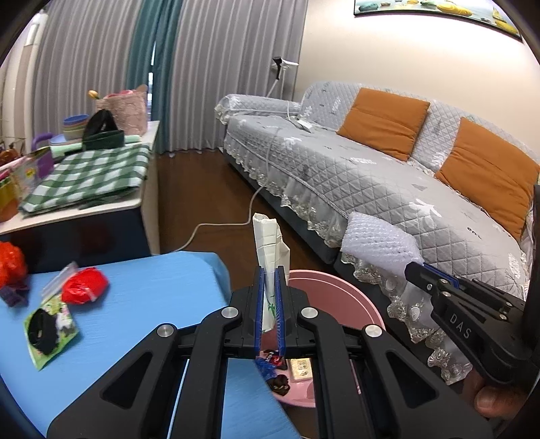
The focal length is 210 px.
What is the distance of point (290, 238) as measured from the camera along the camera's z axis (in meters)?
0.908

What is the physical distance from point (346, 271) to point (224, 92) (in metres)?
1.974

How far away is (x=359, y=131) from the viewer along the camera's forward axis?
1.040 m

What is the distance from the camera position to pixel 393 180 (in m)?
0.509

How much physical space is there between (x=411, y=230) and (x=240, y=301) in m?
0.469

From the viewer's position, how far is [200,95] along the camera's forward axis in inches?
66.02

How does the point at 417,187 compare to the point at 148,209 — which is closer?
the point at 148,209

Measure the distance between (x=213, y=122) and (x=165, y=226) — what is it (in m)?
1.455

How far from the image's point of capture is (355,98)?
1086 mm

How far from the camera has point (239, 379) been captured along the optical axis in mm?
172

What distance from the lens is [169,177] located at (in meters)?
1.337

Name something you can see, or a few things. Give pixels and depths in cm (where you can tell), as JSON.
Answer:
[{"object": "pink basin", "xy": [341, 290], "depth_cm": 36.3}, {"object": "blue table", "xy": [135, 287], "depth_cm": 24.2}, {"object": "crumpled white paper bag", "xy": [270, 243], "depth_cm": 13.0}, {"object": "green packet", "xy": [51, 324]}, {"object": "red wrapper", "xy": [84, 290]}]

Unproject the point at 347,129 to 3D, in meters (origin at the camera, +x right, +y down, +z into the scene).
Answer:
(0.467, -0.548, 1.117)

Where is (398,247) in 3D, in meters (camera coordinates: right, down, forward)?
(0.125, 0.026, 0.174)

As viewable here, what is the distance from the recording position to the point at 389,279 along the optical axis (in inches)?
19.06

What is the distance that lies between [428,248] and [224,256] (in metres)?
0.664

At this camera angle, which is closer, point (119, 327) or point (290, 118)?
point (119, 327)

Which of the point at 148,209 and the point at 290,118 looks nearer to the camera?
the point at 148,209
